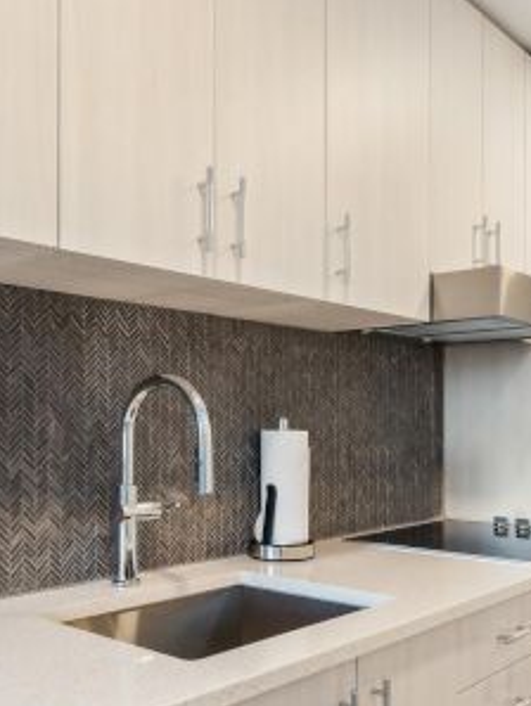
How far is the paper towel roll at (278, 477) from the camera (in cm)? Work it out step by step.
Edge pixels: (284, 420), (282, 548)
Real span ≈ 30.6 cm
Span in the image = √((284 − 282)² + (548 − 420)²) = 128 px
Focal length ≈ 810 px
Depth = focal length × real span / span in the image = 810 × 30.6 / 128 = 193.6 cm
